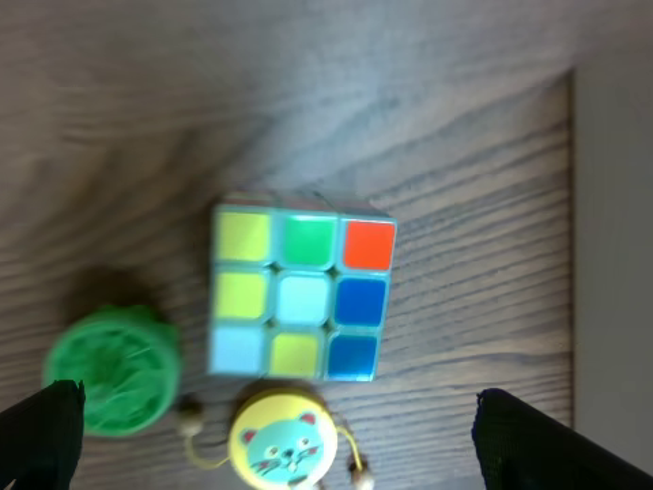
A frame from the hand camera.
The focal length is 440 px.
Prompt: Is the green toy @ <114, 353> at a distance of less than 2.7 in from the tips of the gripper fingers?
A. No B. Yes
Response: A

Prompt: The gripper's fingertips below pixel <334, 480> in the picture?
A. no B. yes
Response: A

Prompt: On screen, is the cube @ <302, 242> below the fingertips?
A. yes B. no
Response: B

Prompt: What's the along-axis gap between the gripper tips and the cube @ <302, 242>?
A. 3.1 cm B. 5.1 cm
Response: B

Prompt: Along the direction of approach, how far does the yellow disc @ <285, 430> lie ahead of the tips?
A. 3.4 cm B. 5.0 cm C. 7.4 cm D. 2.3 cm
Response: C

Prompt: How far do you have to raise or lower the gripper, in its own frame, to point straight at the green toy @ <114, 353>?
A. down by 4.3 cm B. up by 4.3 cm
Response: A

